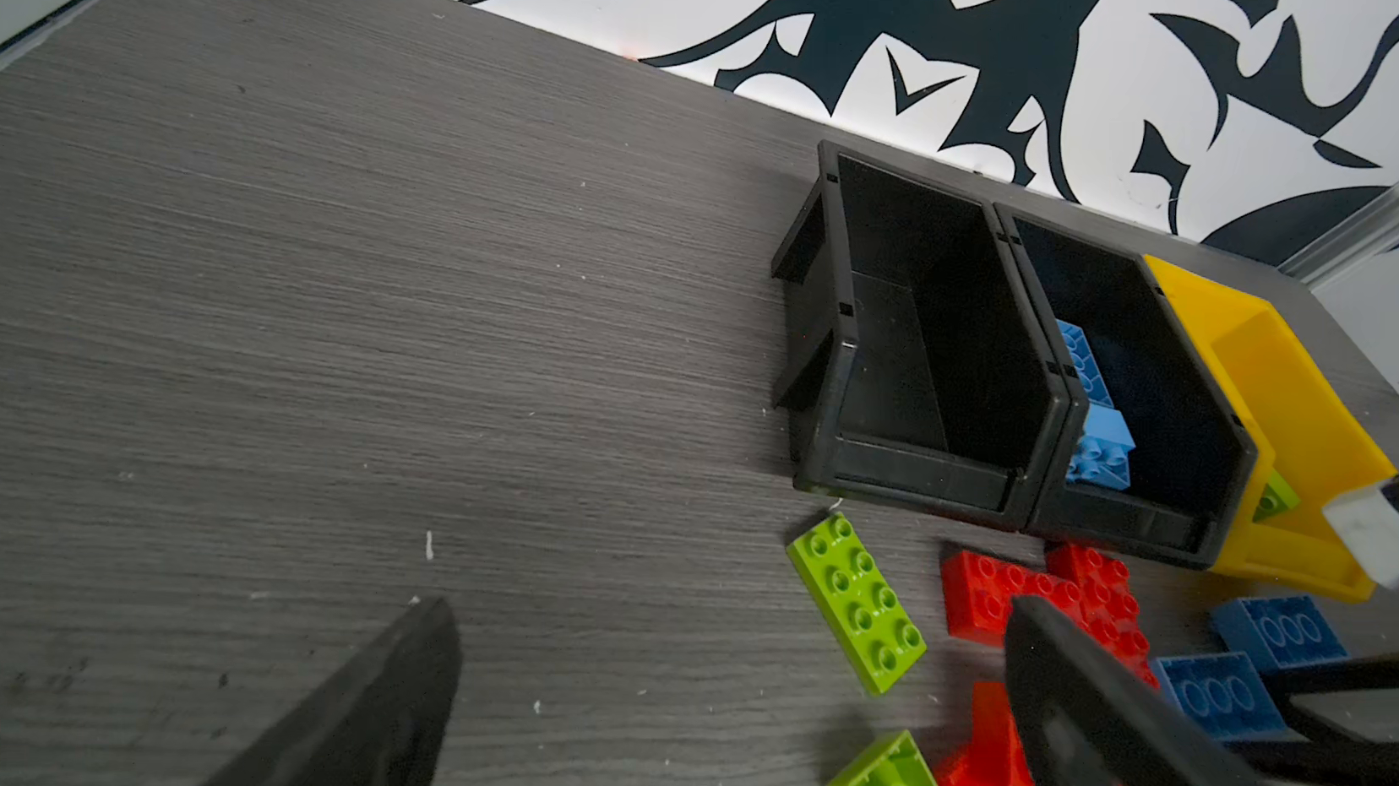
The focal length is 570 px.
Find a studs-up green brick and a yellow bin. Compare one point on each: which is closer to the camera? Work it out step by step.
Studs-up green brick: at (875, 632), depth ≈ 24.2 cm
Yellow bin: at (1309, 439), depth ≈ 36.6 cm
Compare the depths: 24.2 < 36.6
Closer: studs-up green brick
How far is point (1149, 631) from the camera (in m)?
0.30
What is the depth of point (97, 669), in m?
0.17
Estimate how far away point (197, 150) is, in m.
0.28
